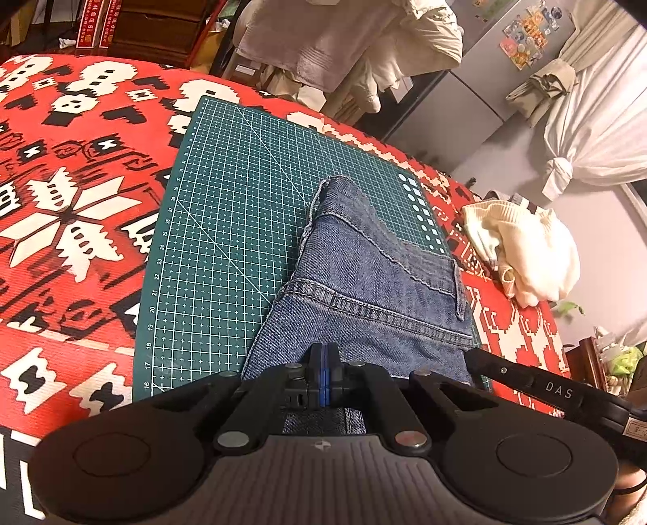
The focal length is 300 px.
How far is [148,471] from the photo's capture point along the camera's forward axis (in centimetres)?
4.2

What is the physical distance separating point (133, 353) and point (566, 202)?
5.306 ft

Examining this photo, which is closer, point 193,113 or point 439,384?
point 439,384

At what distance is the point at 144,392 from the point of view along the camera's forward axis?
12.0 centimetres

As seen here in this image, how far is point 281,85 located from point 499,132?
125.9 centimetres

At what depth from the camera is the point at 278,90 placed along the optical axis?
48.50 inches

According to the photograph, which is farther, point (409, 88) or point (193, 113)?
point (409, 88)

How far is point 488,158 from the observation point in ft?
4.854

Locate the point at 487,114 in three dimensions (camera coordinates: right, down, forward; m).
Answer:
(0.897, -0.911, 1.274)

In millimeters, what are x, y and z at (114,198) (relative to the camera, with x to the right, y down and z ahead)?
(-137, -54, 157)

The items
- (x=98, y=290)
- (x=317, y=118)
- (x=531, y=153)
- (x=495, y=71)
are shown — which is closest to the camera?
(x=98, y=290)

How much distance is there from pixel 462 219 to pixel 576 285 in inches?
42.91

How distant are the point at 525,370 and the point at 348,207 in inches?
6.83

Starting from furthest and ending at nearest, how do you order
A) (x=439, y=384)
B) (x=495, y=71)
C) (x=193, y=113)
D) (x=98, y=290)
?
(x=495, y=71), (x=193, y=113), (x=98, y=290), (x=439, y=384)

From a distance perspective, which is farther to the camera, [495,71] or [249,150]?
[495,71]

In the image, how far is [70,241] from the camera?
12.9cm

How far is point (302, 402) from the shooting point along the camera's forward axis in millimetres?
101

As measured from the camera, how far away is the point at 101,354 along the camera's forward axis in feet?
0.383

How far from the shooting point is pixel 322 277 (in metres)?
0.166

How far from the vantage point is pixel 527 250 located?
33.5cm

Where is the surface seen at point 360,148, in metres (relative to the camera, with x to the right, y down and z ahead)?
(0.047, -0.170, 0.356)

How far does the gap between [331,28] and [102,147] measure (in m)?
0.647

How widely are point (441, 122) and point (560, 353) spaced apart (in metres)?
1.357
